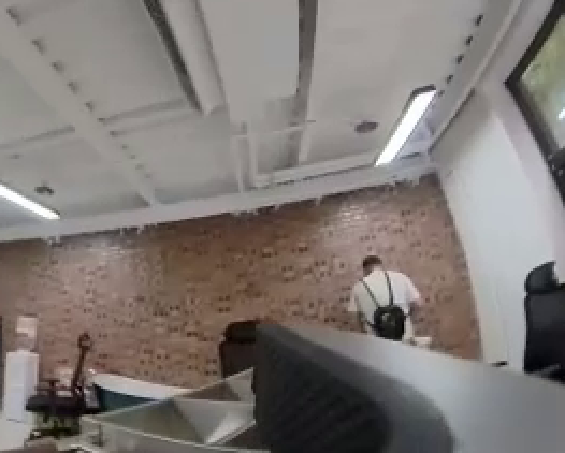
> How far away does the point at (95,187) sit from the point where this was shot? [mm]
approximately 3528 millimetres
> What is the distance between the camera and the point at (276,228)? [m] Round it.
approximately 4.13 metres
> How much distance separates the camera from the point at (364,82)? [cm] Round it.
approximately 292 centimetres
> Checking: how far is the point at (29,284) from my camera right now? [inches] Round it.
approximately 143 inches
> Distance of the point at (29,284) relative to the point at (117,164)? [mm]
approximately 2569 millimetres
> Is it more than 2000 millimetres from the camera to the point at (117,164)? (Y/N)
Y
